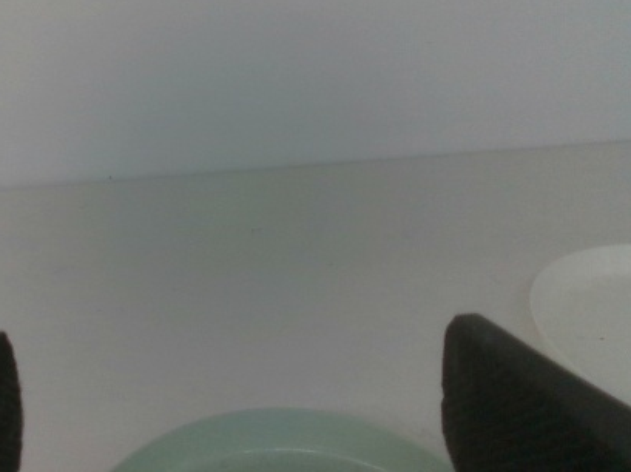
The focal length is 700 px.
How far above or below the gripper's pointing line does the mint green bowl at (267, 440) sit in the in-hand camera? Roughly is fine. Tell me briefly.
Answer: I'd say 17 cm down.
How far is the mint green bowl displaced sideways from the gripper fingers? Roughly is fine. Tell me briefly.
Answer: 2 cm right.
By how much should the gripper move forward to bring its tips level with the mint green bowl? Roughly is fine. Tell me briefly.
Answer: The mint green bowl is 18 cm ahead.
